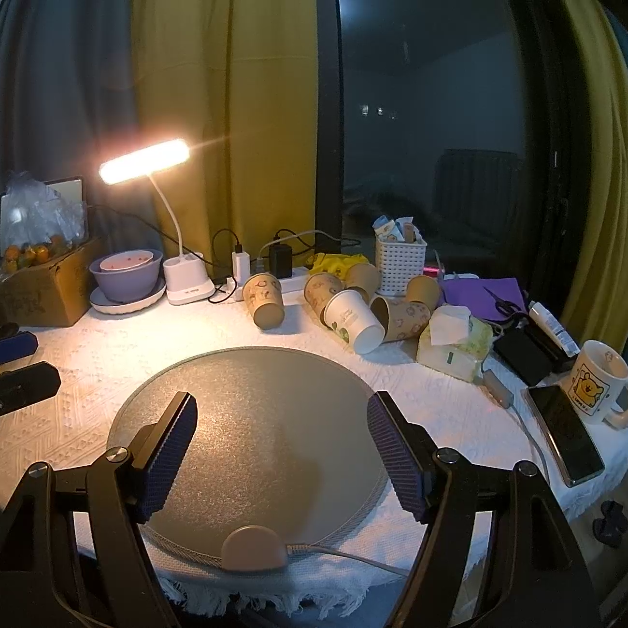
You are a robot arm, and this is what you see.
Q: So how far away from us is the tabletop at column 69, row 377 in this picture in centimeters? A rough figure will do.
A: 36 centimeters from the camera.
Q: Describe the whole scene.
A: A table covered with a white cloth stands by a dark window with yellow curtains. A round grey mat lies in front, with paper cups, a white basket, a tissue pack, a phone and a bear mug around it. A lit lamp, bowls and a cardboard box are on the left, and black gripper jaws reach in from the bottom.
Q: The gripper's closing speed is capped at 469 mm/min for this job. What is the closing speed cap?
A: 469 mm/min
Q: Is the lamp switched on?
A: Yes, it's lit.
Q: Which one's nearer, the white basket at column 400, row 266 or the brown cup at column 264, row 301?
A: It's the brown cup.
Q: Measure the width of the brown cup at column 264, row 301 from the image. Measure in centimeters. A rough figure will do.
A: 6 centimeters or so.
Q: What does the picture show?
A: A cluttered table with a white cloth, a round grey mat, a lit lamp and several paper cups, seen between two black gripper jaws.
